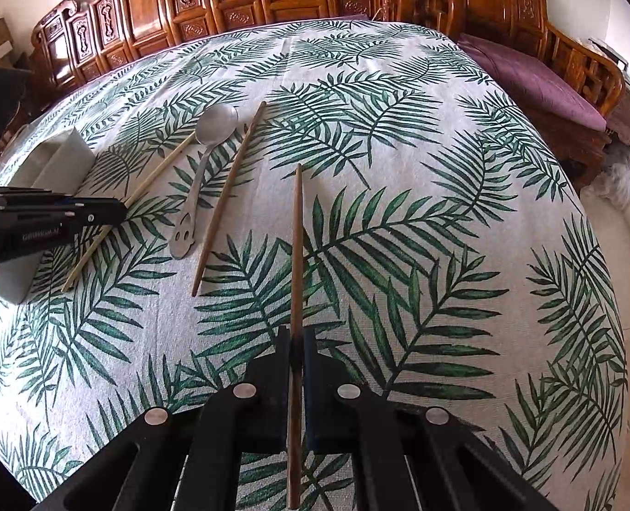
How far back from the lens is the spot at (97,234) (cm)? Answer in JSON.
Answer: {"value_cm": 19.0}
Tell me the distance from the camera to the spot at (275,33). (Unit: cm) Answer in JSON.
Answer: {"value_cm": 42.8}
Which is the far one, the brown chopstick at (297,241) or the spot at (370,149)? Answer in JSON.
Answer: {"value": "spot at (370,149)"}
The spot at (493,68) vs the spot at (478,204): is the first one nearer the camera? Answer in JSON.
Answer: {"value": false}
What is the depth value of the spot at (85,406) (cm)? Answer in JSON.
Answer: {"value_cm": 11.7}
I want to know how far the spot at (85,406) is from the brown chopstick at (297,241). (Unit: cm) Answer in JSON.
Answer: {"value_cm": 17.6}
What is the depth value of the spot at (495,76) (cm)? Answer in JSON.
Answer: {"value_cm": 51.8}
